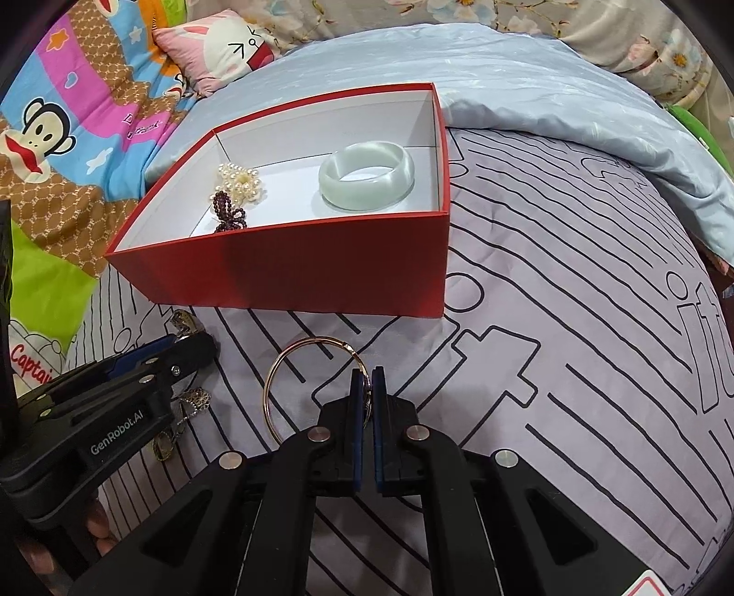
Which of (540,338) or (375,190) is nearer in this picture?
(540,338)

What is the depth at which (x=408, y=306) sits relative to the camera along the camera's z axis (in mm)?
136

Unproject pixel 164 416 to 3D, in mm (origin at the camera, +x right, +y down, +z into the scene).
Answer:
(-103, 54, 109)

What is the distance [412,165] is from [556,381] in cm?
16.5

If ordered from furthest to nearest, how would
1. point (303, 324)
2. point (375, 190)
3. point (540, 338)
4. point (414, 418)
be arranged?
point (375, 190), point (303, 324), point (540, 338), point (414, 418)

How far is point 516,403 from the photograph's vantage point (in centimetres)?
11.1

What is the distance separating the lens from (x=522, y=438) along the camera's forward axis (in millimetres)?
103

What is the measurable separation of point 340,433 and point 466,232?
0.140 m

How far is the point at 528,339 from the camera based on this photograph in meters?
0.125

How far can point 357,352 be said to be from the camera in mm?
139

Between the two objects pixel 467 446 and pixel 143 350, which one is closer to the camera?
pixel 467 446

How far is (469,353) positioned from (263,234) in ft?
0.342

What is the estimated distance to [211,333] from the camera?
0.163 metres

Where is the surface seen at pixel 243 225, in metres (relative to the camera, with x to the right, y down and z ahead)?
(-0.098, -0.066, 0.202)

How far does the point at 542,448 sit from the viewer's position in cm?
9.8

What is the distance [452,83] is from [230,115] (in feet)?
1.065

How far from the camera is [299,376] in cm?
13.9

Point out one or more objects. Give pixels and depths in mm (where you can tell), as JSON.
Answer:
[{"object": "grey bedspread", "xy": [574, 321], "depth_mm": 123}, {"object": "pink pillow", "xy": [220, 51]}, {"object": "thin gold bangle", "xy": [280, 381]}, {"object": "cartoon blanket", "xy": [69, 138]}]
